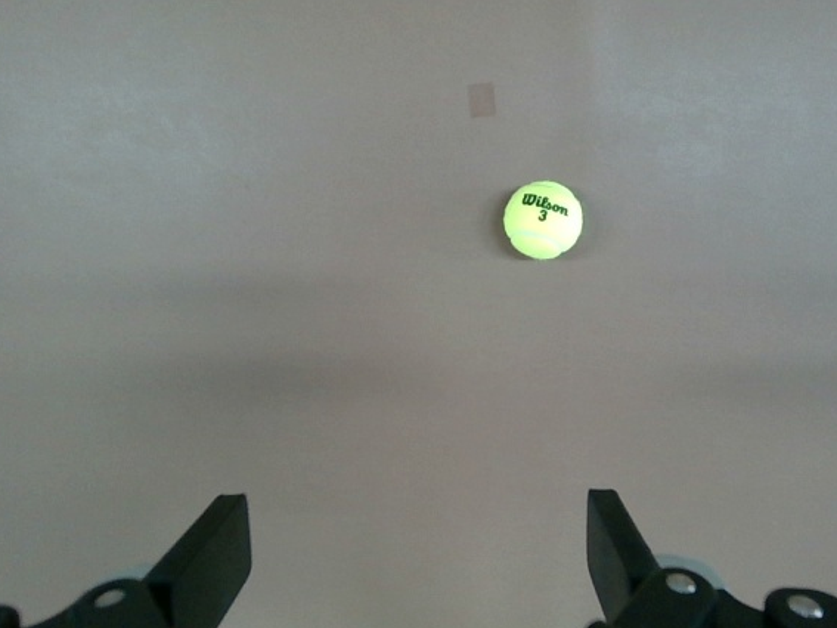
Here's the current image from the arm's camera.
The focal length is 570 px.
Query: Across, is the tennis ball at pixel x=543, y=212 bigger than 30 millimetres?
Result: yes
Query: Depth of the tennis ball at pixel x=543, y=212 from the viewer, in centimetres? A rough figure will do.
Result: Roughly 48 centimetres from the viewpoint.
